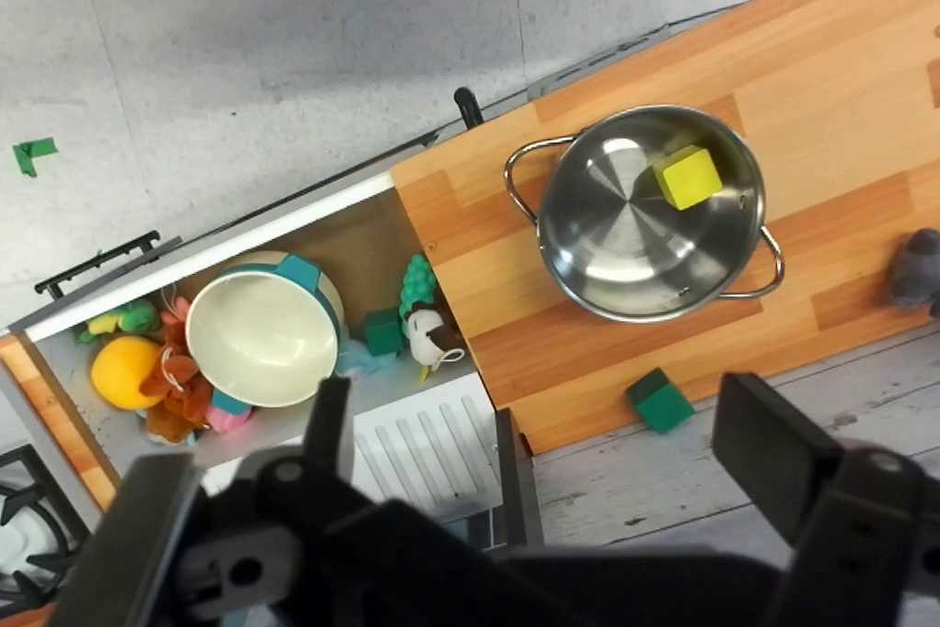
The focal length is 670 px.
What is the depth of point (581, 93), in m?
0.445
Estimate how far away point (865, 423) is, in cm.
42.7
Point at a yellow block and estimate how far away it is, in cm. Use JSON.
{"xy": [688, 177], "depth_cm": 42.9}
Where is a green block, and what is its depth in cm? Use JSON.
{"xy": [661, 401], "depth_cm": 49.5}
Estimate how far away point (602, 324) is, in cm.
50.3
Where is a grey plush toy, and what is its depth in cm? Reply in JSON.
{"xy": [933, 267], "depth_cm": 43.9}
